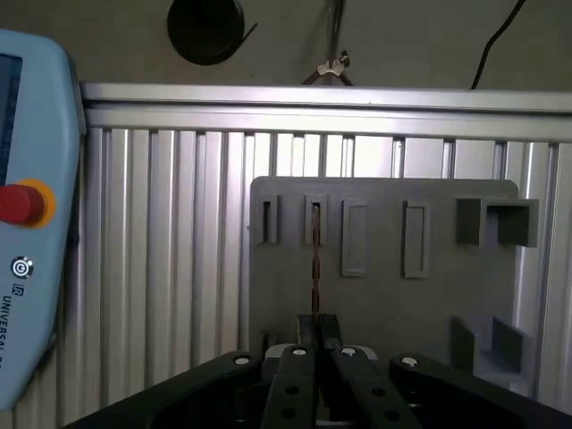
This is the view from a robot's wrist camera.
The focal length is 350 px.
the surface at x=426, y=35 depth estimate - 1.073m
far object the surface at x=541, y=187 vs the surface at x=239, y=37 - the surface at x=239, y=37
distance camera to the surface at x=397, y=105 - 0.277m
